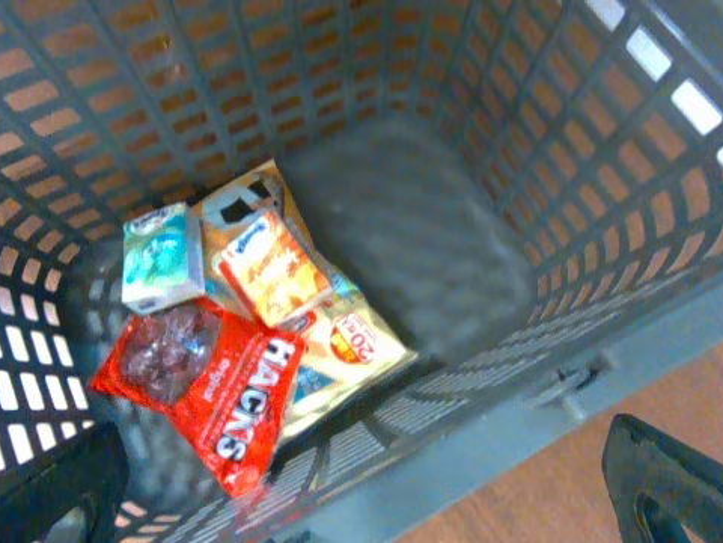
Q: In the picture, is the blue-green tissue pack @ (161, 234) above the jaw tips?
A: yes
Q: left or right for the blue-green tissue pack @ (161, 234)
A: left
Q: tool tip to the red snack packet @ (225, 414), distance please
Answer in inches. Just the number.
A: 10.3
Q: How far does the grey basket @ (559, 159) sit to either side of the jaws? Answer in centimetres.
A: right: 12.6
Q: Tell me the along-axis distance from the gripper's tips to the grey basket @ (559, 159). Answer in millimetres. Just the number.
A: 253
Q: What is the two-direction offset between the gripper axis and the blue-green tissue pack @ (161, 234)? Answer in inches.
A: left: 5.9 / down: 2.3
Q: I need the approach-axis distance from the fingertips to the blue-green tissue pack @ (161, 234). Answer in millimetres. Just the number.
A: 257
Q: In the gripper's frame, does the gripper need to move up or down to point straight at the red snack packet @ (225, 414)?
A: down
